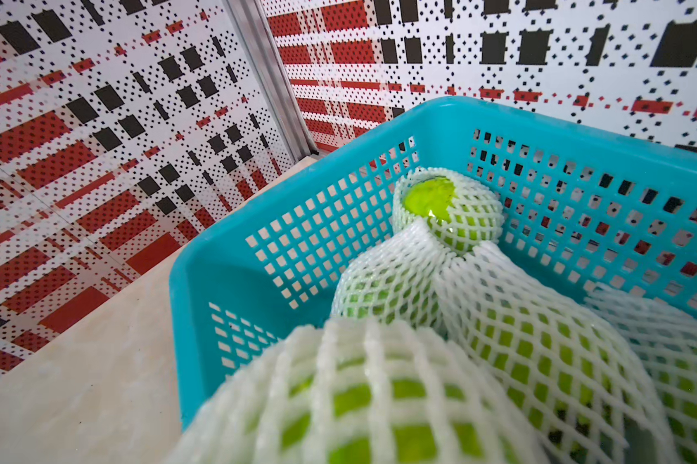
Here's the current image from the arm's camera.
The teal basket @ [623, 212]: left or right of the hand? Reply in plain English.
=> Going by the photo, right.
How much do the fingers need to go left or right to get in line with the fruit @ [565, 366]? Reply in plain English.
=> Roughly 89 mm right.
What depth does the camera see the teal basket at? Reply in plain English.
=> Maybe 165 mm.
Forward distance along the gripper's axis, fingertips to the fruit @ [565, 366]? Reply in plain English.
=> 22 mm more.
